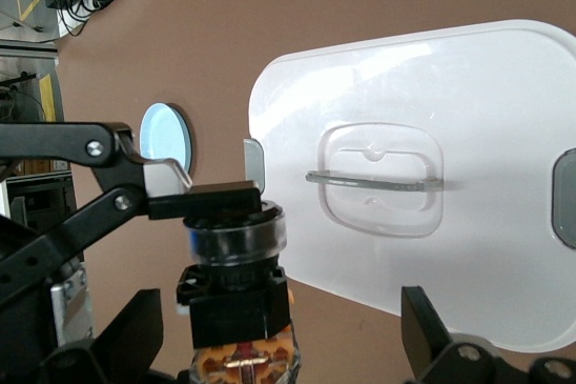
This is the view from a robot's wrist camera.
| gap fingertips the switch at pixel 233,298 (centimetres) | 4 |
